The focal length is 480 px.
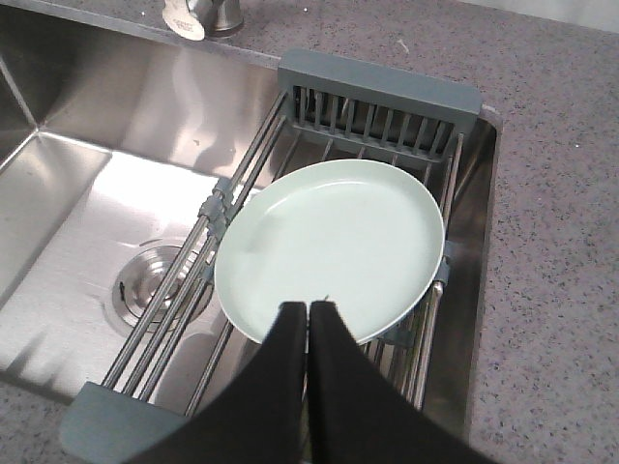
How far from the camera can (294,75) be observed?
1.499 ft

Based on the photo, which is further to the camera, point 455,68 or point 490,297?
point 455,68

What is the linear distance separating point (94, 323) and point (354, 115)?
355 mm

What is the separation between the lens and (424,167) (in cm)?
48.9

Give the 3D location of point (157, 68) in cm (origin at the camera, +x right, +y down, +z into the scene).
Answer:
(-16.5, -16.2, 51.1)

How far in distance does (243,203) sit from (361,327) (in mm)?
156

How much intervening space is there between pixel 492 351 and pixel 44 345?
1.442ft

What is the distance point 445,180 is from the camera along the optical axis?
434mm

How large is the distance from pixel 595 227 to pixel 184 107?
0.43m

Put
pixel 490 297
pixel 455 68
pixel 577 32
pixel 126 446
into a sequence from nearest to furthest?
1. pixel 126 446
2. pixel 490 297
3. pixel 455 68
4. pixel 577 32

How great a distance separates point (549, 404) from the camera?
0.28m

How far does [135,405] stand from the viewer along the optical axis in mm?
233

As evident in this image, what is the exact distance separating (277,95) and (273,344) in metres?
0.43

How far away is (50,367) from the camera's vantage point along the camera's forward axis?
0.48 metres

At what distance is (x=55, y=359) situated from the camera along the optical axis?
0.49 m

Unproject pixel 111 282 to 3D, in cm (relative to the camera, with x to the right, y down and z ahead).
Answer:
(-22.7, 7.4, 54.4)

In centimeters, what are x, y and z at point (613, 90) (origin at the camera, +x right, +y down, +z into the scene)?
(29.5, -12.5, 46.6)

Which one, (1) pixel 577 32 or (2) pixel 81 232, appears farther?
(2) pixel 81 232

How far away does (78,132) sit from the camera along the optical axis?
63.7 centimetres

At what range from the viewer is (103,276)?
549mm

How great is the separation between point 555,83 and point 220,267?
0.37 meters

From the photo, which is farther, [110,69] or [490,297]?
[110,69]

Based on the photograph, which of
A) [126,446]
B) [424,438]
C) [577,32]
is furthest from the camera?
[577,32]
